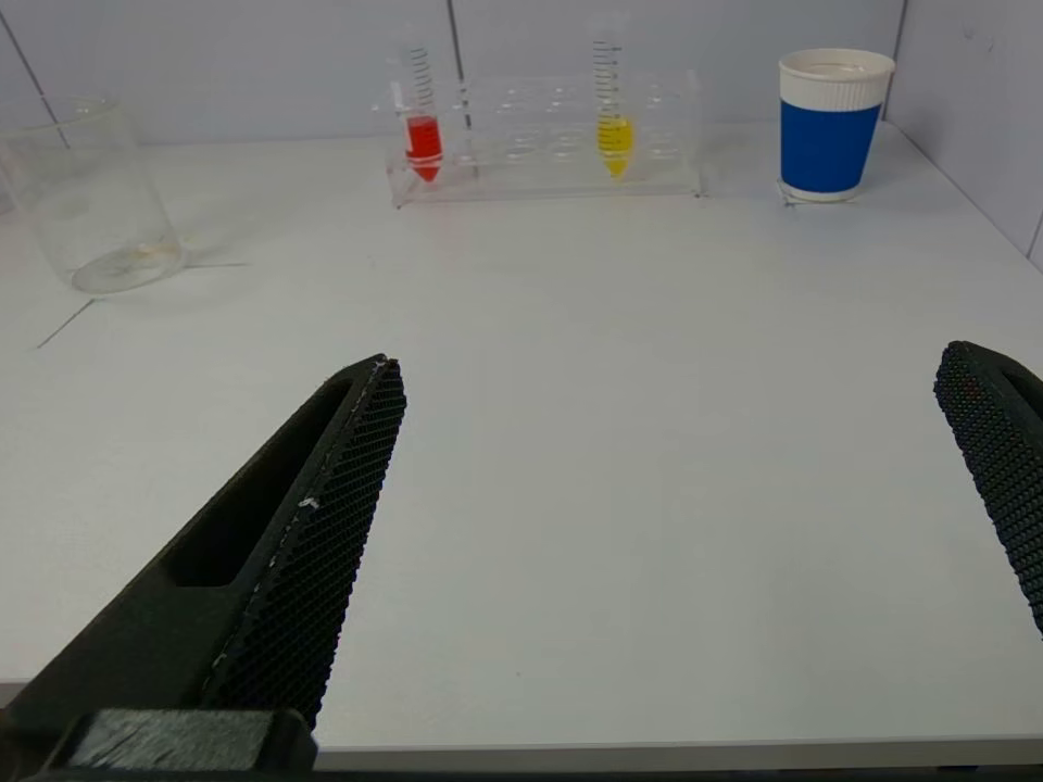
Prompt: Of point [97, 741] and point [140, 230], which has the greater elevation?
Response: point [97, 741]

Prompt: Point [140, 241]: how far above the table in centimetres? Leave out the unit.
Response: 3

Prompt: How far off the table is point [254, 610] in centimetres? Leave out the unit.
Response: 15

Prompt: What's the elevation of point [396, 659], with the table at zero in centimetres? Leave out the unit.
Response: 0

